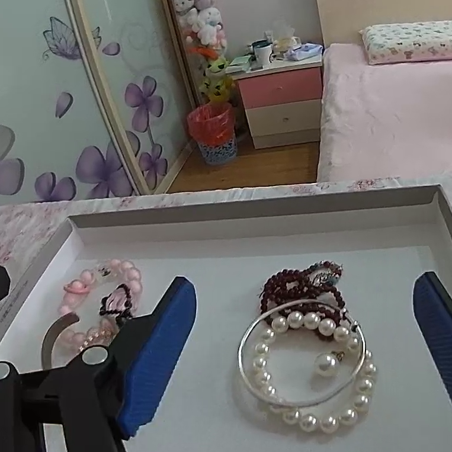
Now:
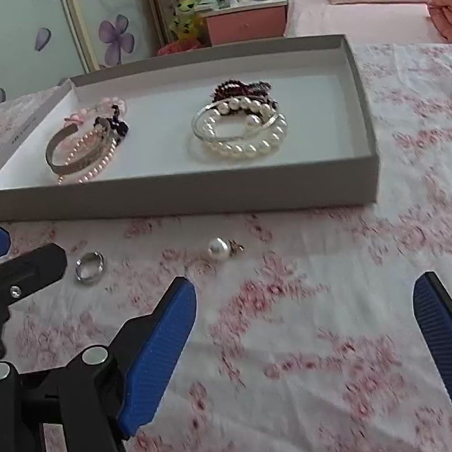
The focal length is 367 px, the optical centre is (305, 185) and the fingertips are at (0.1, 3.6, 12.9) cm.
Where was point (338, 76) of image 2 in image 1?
[432, 247]
